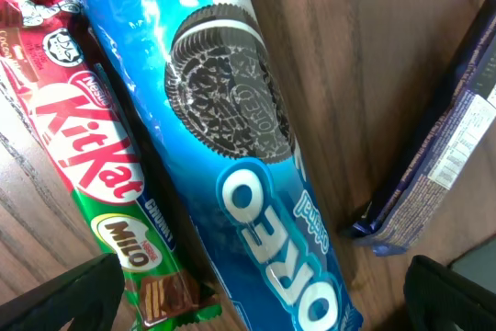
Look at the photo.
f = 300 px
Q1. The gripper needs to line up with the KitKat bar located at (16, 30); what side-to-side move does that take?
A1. 64 millimeters left or so.

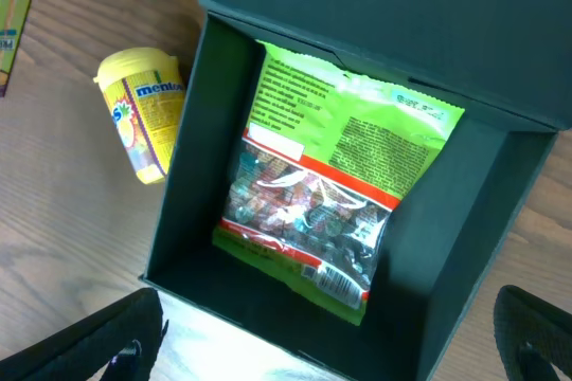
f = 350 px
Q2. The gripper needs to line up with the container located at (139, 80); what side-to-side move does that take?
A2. 128 millimeters left or so.

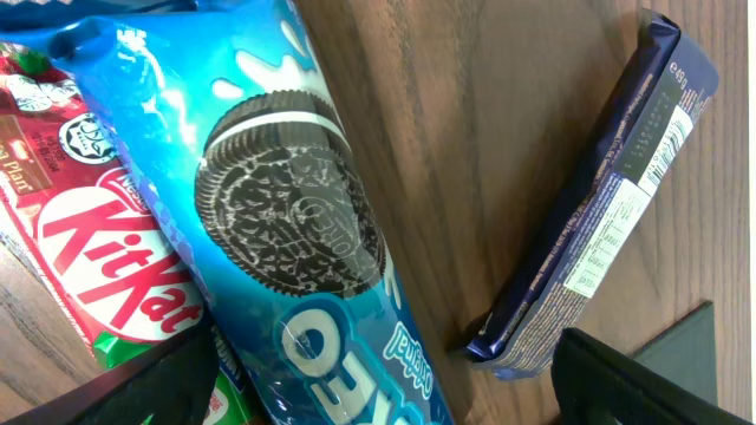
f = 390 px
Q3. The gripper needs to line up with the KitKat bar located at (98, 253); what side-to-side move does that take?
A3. 59 millimeters left or so.

